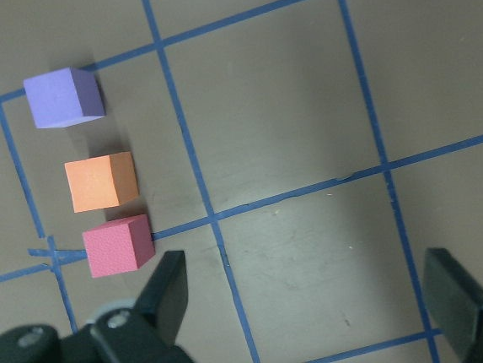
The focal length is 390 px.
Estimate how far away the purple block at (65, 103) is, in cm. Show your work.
True size: about 6.5 cm
Edge pixels: (56, 71), (71, 124)
Size in pixels = sqrt((71 - 56)^2 + (124 - 71)^2) = 55 px
Depth = focal length * true size / size in pixels = 390 * 6.5 / 55 = 46.1 cm
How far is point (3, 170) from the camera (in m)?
0.546
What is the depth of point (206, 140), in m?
0.526
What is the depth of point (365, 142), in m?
0.514
